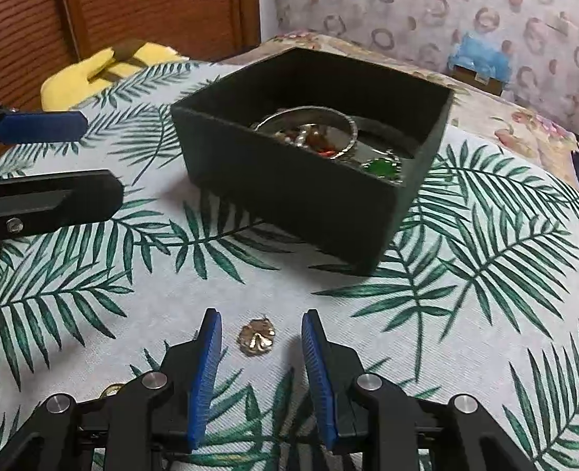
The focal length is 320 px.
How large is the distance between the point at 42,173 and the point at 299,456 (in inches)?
11.28

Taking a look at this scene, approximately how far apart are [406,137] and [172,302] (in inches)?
7.37

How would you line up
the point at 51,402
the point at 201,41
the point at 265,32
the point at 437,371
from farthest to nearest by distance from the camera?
the point at 265,32 > the point at 201,41 > the point at 437,371 > the point at 51,402

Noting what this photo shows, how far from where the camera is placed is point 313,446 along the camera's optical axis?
102mm

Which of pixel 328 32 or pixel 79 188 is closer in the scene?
pixel 79 188

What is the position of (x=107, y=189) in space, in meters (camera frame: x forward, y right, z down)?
(0.092, -0.058, -0.015)

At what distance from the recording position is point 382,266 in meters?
0.157

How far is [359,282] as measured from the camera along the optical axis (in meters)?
0.152

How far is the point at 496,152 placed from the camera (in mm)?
226

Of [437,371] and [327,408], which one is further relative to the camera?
[437,371]

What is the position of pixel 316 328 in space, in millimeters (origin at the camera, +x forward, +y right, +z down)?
(108, 10, 32)

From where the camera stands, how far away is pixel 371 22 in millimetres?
1658

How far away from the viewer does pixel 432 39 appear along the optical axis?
5.075ft

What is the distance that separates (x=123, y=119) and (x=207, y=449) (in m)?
0.289

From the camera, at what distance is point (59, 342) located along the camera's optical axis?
12.4 centimetres

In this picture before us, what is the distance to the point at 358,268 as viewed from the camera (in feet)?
0.506

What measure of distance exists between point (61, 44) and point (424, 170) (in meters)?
0.942

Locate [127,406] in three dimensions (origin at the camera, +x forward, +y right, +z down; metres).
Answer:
(0.062, -0.037, 0.040)

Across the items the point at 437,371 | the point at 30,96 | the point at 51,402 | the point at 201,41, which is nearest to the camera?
the point at 51,402

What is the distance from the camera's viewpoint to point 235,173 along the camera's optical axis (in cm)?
16.3

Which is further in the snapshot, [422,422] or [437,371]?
[437,371]

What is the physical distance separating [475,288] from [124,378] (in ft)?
0.569

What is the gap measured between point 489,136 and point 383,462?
1.031 metres
